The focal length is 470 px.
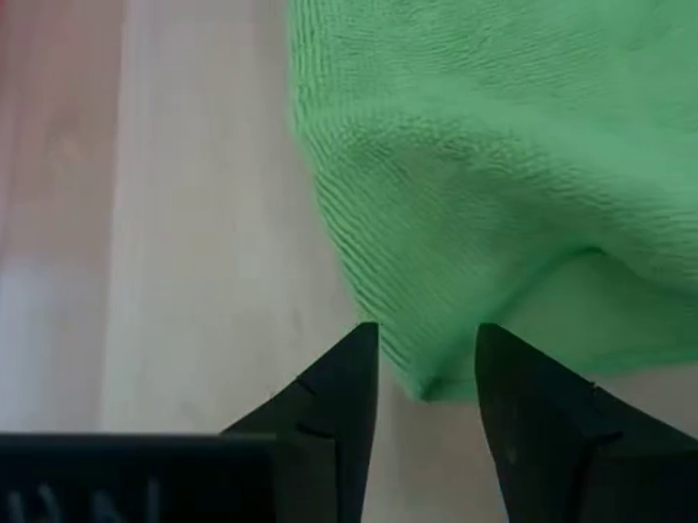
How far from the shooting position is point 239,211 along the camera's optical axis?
0.532 feet

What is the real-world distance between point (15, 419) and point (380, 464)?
12.8cm

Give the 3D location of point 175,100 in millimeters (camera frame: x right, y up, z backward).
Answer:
(-65, 60, -181)

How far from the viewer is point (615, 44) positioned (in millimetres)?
136

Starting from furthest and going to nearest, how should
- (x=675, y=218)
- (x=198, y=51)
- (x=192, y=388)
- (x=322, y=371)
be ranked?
(x=198, y=51) > (x=192, y=388) > (x=675, y=218) > (x=322, y=371)

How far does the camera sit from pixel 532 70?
14.1 centimetres

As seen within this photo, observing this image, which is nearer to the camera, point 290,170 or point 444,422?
point 444,422

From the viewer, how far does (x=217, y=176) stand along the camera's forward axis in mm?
168

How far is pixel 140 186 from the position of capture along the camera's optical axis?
0.578ft

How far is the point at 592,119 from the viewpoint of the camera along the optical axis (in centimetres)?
13.1

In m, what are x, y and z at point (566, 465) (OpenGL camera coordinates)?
(0.029, -0.028, -0.061)

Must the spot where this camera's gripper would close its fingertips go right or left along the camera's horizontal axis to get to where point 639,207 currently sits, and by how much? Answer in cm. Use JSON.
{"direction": "right", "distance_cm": 5.3}

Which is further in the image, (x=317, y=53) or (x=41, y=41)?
(x=41, y=41)

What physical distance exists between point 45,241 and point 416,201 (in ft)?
0.462

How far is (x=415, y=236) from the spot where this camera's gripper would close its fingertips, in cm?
3.7

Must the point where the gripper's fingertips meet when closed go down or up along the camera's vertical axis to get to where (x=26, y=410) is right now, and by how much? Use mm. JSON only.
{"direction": "down", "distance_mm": 31}

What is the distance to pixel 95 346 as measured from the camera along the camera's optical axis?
0.543ft

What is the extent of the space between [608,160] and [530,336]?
2.01 inches

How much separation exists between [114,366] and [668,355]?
0.168 metres

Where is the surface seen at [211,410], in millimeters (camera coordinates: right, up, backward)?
(-42, -46, -148)

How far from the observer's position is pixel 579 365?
4.75 inches

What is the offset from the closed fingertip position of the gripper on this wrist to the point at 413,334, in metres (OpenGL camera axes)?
(-0.001, 0.000, -0.019)

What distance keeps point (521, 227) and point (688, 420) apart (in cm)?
6.5

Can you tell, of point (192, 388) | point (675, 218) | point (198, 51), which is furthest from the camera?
point (198, 51)

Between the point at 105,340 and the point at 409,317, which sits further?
the point at 105,340

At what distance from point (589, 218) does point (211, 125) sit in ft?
0.428

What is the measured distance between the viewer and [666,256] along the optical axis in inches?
4.33
